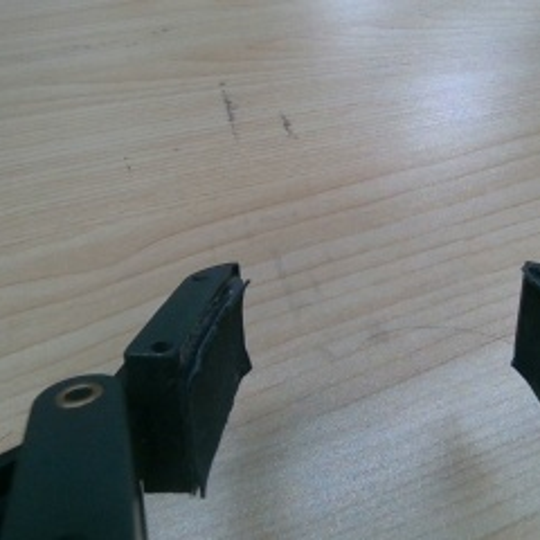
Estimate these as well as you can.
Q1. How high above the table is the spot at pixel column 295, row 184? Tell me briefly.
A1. It's 0.0 in up.

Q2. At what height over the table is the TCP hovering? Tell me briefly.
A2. The tips are 1.2 in up.

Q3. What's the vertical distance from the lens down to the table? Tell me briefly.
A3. The camera is at 5.0 in.

